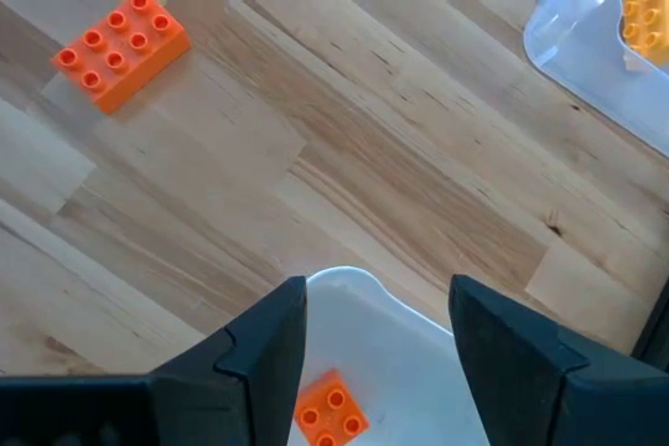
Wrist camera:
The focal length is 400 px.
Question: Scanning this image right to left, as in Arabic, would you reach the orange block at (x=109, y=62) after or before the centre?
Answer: After.

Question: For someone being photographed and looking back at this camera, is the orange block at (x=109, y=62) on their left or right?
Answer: Right.

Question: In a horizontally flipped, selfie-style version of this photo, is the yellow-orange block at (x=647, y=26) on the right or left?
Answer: Left.

